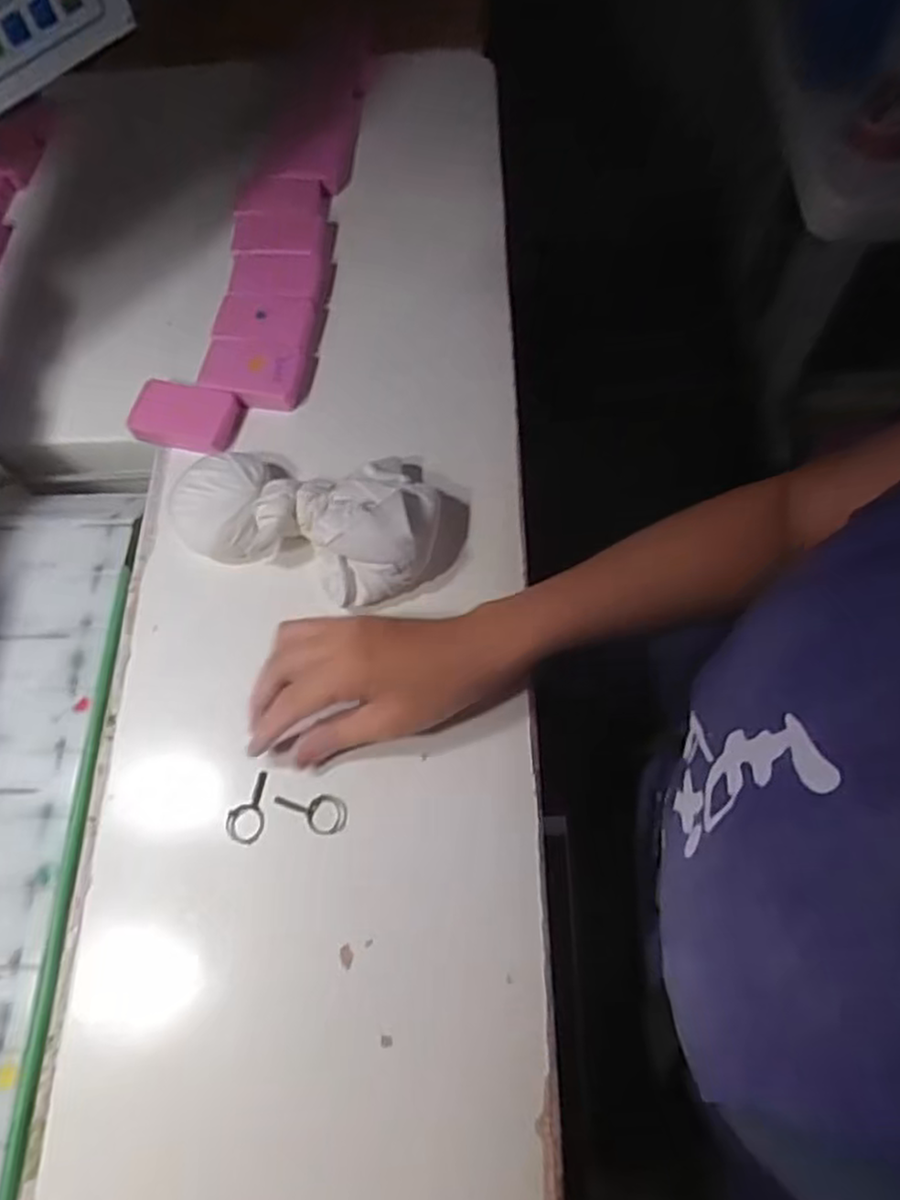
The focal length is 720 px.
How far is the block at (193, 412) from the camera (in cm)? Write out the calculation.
Endpoints: (132, 406), (239, 427)
True size ≈ 7.9 cm
Size in pixels = √((239 - 132)² + (427 - 406)²) = 109 px
Depth = focal length × true size / size in pixels = 720 × 7.9 / 109 = 52.2 cm
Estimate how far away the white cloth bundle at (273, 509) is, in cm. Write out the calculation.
Endpoints: (169, 517), (439, 529)
True size ≈ 17.5 cm
Size in pixels = √((439 - 169)² + (529 - 517)²) = 270 px
Depth = focal length × true size / size in pixels = 720 × 17.5 / 270 = 46.7 cm
